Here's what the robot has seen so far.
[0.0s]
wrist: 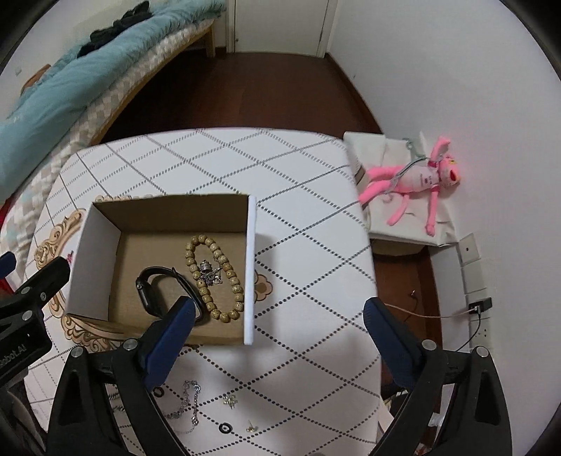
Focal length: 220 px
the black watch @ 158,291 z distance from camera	0.198 m.
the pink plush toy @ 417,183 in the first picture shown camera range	0.557 m.
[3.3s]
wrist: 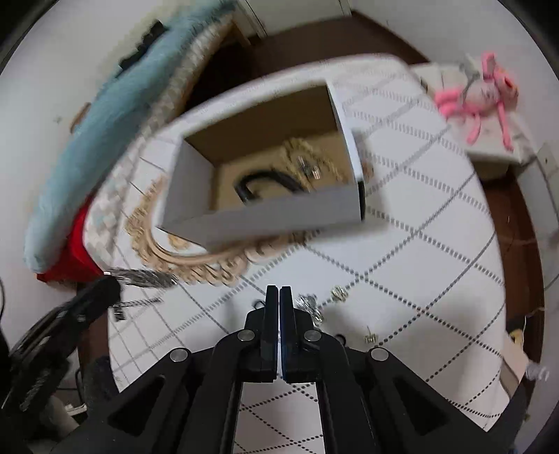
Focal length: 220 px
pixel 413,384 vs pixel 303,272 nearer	Pixel 413,384.
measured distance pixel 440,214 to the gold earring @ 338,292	0.117 m.
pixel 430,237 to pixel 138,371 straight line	0.408 m.
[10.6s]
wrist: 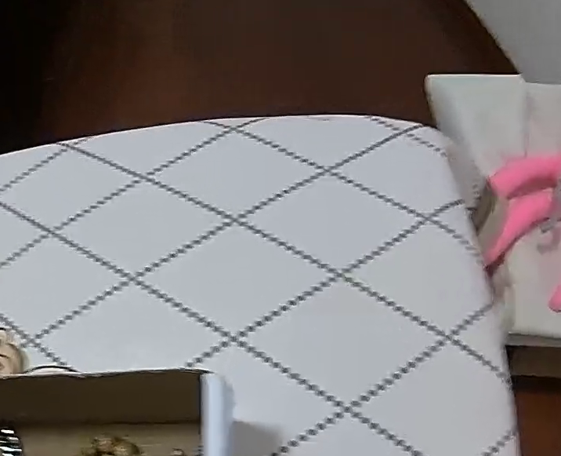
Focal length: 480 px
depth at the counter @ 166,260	0.244 m.
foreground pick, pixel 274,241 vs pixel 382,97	Pixel 274,241.
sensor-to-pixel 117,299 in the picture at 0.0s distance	0.188 m.
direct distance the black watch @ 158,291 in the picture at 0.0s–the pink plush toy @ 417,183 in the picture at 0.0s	0.702 m.
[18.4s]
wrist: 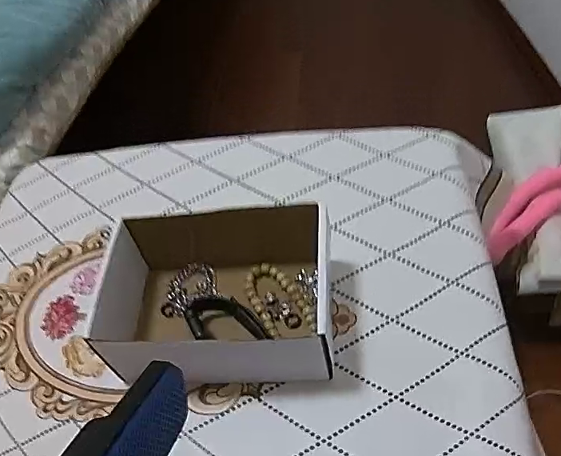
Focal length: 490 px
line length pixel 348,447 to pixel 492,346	0.135 m.
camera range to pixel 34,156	0.677 m.
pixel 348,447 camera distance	0.320 m.
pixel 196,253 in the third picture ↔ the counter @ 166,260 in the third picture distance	0.016 m.
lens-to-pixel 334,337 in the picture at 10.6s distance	0.223 m.
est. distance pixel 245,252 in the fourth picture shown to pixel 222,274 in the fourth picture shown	0.031 m.
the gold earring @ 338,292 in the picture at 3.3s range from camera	0.171 m.
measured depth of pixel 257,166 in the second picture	0.242 m.
